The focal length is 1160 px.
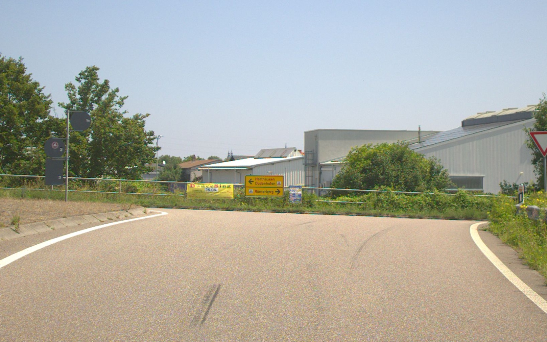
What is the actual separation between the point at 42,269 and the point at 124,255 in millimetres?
1945

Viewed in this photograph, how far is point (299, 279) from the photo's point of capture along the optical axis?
507 inches

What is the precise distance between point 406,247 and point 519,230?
5328 millimetres

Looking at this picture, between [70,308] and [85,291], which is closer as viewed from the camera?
[70,308]

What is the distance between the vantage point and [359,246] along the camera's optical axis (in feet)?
59.8

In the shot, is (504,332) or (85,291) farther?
(85,291)

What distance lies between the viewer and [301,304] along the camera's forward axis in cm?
1103

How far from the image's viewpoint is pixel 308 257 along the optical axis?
621 inches

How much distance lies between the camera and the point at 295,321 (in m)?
9.98

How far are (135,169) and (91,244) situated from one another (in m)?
40.3

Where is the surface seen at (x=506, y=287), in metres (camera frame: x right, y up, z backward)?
(2.69, -1.34, -13.39)

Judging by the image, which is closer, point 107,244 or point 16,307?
point 16,307

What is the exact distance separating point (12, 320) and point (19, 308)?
73 centimetres

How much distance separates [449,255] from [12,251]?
6.53 metres

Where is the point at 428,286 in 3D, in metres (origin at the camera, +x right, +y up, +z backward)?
(1.75, -1.30, -13.07)

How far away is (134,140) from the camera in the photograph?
54.8 m

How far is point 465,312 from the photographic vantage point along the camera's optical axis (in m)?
11.1

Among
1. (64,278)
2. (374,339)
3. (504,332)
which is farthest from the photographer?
(64,278)

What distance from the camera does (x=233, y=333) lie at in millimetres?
9288

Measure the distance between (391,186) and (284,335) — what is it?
152 feet

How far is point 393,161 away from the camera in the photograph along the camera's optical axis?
217 ft

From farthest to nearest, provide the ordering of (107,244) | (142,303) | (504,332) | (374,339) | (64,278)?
(107,244), (64,278), (142,303), (504,332), (374,339)

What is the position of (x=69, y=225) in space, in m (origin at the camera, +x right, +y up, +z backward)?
(-3.54, -0.94, -20.14)
